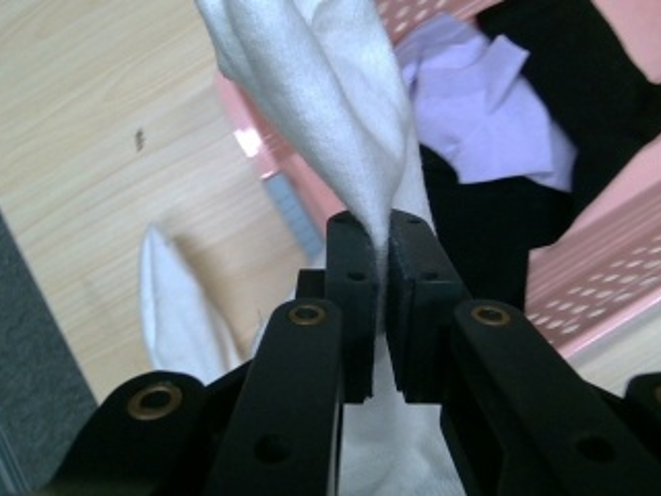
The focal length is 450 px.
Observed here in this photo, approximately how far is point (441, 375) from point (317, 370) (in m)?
0.033

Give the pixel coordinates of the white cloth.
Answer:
(339, 94)

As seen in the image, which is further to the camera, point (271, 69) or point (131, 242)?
point (131, 242)

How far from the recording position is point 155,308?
0.910 ft

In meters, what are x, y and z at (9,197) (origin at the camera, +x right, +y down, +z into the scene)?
(-0.227, -0.036, 0.322)

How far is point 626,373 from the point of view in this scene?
10.92 inches

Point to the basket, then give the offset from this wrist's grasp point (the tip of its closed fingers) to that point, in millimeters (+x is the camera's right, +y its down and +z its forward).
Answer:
[649, 249], offset (172, -1, 141)

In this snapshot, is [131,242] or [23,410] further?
[23,410]

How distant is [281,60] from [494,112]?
22.8cm

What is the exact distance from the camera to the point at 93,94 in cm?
32.0

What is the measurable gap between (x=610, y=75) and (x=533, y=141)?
6.6 centimetres

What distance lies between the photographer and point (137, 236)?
0.311 metres

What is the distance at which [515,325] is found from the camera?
7.4 centimetres

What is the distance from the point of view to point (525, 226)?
0.912ft

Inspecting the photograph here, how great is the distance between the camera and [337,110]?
0.093 m

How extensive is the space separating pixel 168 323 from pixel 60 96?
186 millimetres

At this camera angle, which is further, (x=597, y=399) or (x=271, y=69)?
(x=271, y=69)

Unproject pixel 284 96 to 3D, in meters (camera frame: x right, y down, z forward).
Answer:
(-0.009, -0.031, 0.091)

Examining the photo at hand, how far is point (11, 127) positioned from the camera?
1.065 ft
